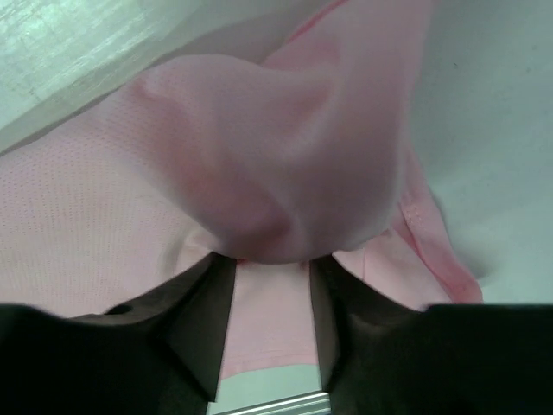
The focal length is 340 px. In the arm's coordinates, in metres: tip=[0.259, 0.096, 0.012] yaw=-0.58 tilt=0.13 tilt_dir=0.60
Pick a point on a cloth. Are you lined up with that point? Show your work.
Cloth: pixel (279, 163)
Where the gripper would land: (271, 240)
Gap right in the picture ≈ 0.004 m
Gap up in the picture ≈ 0.052 m
Picture right, in the arm's axes = (cos(yaw), sin(yaw)) = (cos(-0.58), sin(-0.58)) = (0.836, -0.548)
Picture up, in the arm's axes = (-sin(yaw), cos(yaw)) = (0.548, 0.836)
Move = gap right · picture right + gap up · picture up = 0.004 · (0.836, -0.548) + 0.052 · (0.548, 0.836) = (0.032, 0.041) m
New position = tip + move = (0.259, 0.096) + (0.032, 0.041) = (0.291, 0.137) m
Distance to move = √(0.032² + 0.041²) = 0.052 m
Lined up (within 0.02 m)? 0.052 ≥ 0.02, so no
